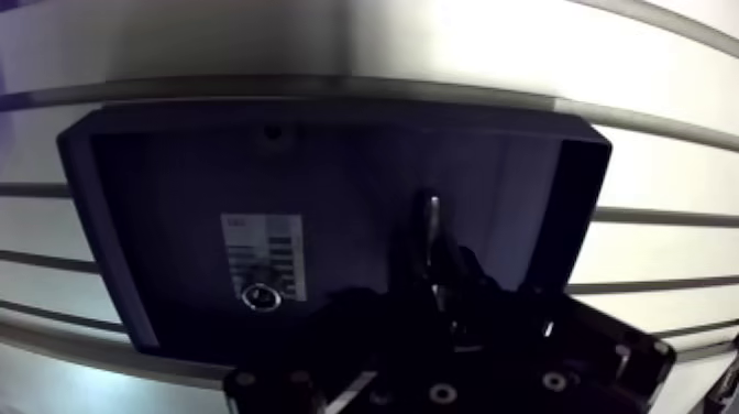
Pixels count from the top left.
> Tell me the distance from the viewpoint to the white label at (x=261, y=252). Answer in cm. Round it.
roughly 19 centimeters
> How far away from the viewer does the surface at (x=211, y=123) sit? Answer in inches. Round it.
roughly 5 inches
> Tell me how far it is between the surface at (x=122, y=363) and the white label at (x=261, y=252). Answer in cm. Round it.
roughly 15 centimeters
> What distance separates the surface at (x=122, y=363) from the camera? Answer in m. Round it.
roughly 0.24 meters
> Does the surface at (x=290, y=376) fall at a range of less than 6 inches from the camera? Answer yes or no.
yes
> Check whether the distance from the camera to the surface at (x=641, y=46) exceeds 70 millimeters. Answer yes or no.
yes
